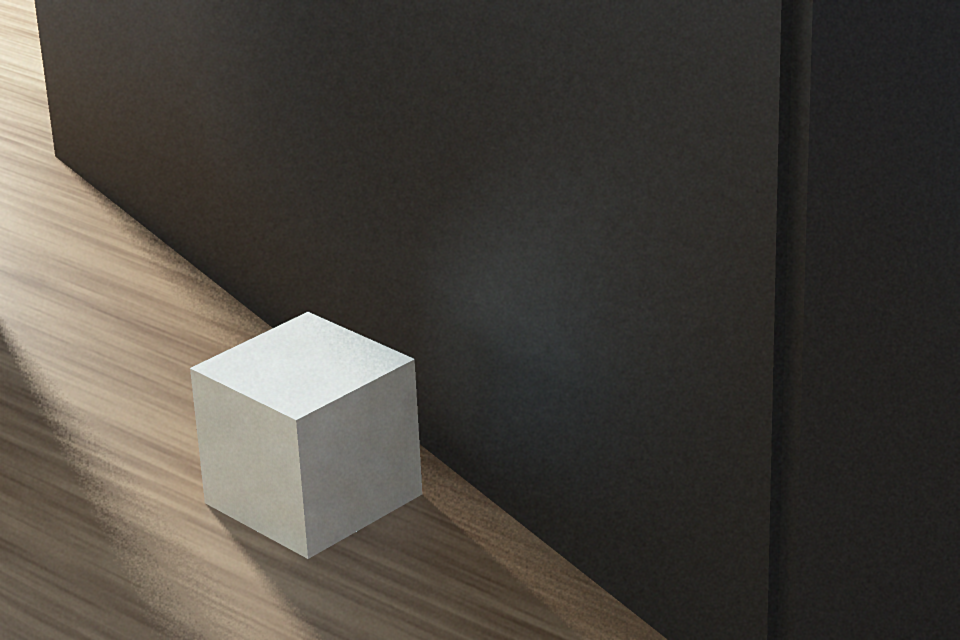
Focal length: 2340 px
How far off is the spot at pixel (585, 587) from whoever took this picture, in centimeters? Just the number. 69.9
Determine whether the block at (308, 432) is located at a distance greater than 100 centimetres from the camera. (Y/N) N
How far is the spot at pixel (303, 594) away from the block at (308, 432), in centimeters? Just the number. 4.9
Which is closer to the camera if you compare the spot at pixel (754, 488) and the spot at pixel (380, 488)? spot at pixel (754, 488)
distance camera the spot at pixel (267, 428)
Give it in centimeters. Just the number. 70.8
Work out how far the spot at pixel (380, 488) is from the spot at pixel (585, 587). Give it in centimeters. Just the number. 7.6
